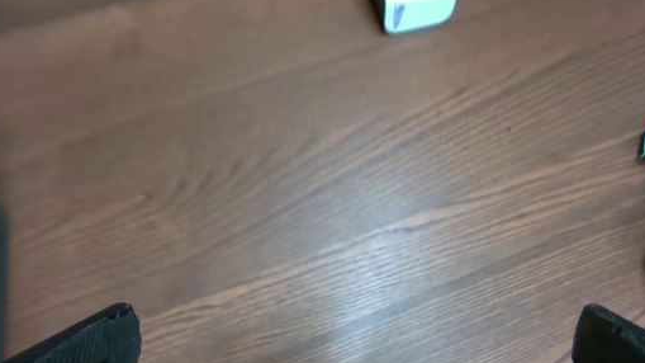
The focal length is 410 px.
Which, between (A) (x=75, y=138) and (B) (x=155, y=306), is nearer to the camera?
(B) (x=155, y=306)

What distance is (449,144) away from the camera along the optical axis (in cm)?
44.1

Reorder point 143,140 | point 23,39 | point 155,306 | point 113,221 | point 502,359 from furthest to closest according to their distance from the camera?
point 23,39 > point 143,140 > point 113,221 > point 155,306 > point 502,359

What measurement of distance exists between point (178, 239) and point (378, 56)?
29.9cm

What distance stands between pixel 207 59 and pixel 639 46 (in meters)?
0.531

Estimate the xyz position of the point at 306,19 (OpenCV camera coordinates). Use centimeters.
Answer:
(-1.9, -19.8, 50.6)

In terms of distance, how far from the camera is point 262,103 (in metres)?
0.465

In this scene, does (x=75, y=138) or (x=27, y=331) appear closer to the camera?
(x=27, y=331)

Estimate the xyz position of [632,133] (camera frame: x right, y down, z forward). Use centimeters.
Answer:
(35.4, -5.4, 44.1)

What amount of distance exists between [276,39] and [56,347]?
46.6cm

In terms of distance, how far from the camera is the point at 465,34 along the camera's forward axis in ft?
1.619

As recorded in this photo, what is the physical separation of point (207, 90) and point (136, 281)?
0.700 feet

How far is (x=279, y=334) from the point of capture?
377 millimetres

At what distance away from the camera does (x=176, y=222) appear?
0.417 meters

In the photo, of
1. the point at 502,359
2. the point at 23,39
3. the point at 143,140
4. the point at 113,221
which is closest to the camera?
the point at 502,359

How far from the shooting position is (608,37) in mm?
489

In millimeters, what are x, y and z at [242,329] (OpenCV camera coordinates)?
(-72, 134, 380)

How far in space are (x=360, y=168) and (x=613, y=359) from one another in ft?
1.192

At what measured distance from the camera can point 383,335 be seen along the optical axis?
374 mm

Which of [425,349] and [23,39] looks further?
[23,39]

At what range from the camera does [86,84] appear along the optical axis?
47.8 cm

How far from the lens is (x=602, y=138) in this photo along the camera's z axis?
440 mm

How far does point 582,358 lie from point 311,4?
0.506 meters
